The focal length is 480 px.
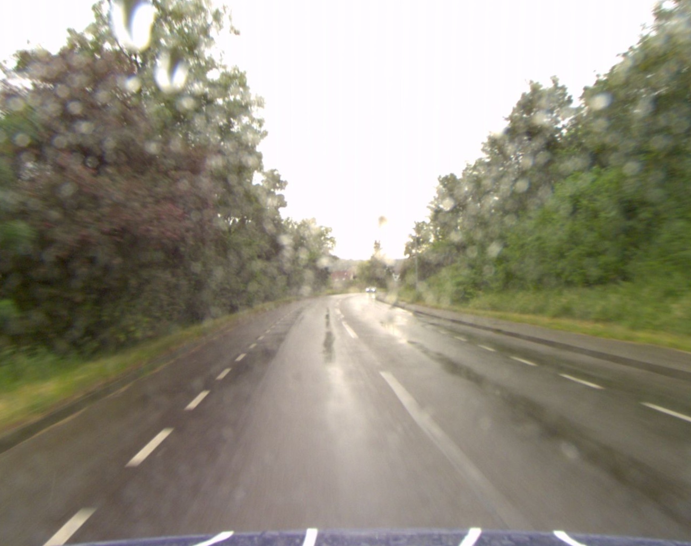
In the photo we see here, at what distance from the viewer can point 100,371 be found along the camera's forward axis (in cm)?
805

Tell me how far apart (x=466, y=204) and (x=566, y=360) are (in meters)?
29.3

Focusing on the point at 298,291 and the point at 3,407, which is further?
the point at 298,291

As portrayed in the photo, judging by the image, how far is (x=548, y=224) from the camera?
2250 centimetres

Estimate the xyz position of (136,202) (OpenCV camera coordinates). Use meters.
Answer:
(-4.16, -1.39, 9.30)

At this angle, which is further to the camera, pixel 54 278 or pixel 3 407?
pixel 54 278

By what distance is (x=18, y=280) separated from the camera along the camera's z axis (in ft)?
26.9

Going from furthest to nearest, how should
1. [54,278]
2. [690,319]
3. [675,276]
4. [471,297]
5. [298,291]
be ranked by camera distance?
[298,291] → [471,297] → [675,276] → [690,319] → [54,278]

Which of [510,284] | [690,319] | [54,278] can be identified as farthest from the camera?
[510,284]

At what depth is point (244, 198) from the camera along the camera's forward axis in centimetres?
2061

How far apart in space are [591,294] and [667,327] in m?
4.67

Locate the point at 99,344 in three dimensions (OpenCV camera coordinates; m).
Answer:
(-4.71, 1.36, 8.86)

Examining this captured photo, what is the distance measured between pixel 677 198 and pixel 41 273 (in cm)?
1789

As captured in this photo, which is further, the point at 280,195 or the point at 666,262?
the point at 280,195

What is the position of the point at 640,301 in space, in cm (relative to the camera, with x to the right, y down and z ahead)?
(772, 76, 1331)

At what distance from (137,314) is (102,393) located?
2.80 meters

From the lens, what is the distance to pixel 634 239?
55.2ft

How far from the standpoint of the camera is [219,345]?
44.7 ft

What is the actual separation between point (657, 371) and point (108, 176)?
1004cm

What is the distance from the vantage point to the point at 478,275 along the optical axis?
89.9ft

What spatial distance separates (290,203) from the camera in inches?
1461

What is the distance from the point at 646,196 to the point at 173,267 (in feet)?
49.7

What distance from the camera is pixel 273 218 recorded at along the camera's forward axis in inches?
1310
